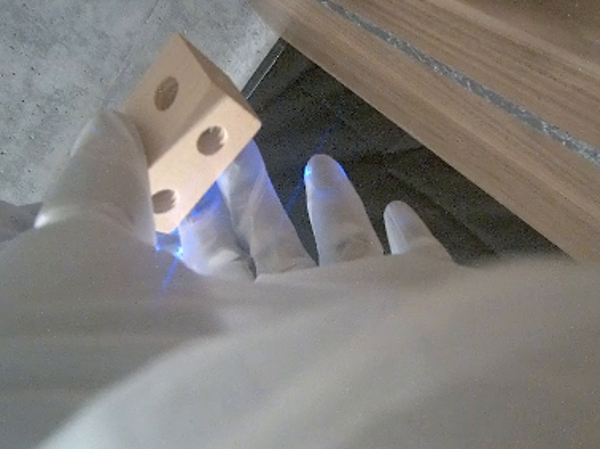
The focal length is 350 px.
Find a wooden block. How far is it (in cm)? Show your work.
Location: (190, 112)
Opposite edges: (127, 97), (219, 174)
Span in the image = √((219 − 127)² + (174 − 97)²) = 120 px
Actual span ≈ 4.4 cm
Distance from the camera = focal length × actual span / span in the image = 350 × 4.4 / 120 = 12.8 cm
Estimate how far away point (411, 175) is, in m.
0.565
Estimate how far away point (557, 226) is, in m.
0.389
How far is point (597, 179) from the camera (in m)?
0.249
